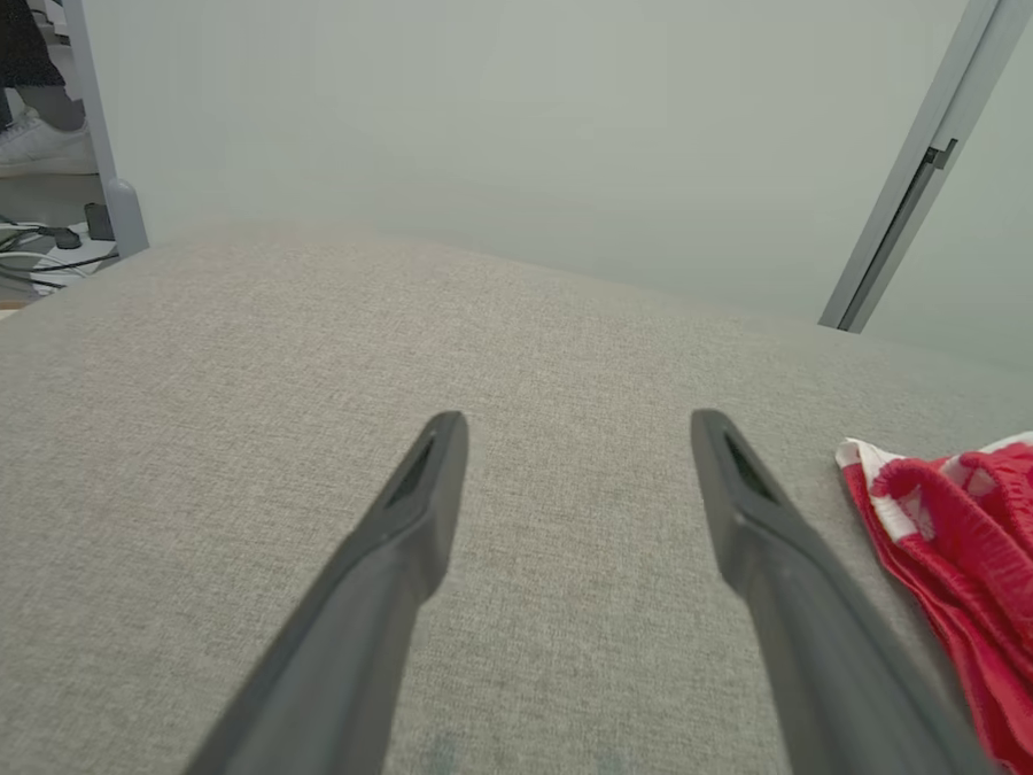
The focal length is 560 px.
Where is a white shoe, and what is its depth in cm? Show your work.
Pixel: (35, 150)
Endpoints: (23, 113), (25, 175)
Size in pixels = sqrt((25 - 23)**2 + (175 - 113)**2) = 62 px
Real size ~ 13.8 cm
Distance = focal length * real size / size in pixels = 560 * 13.8 / 62 = 124.6 cm
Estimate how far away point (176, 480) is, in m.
0.212
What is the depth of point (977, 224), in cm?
68.7
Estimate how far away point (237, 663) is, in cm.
16.5
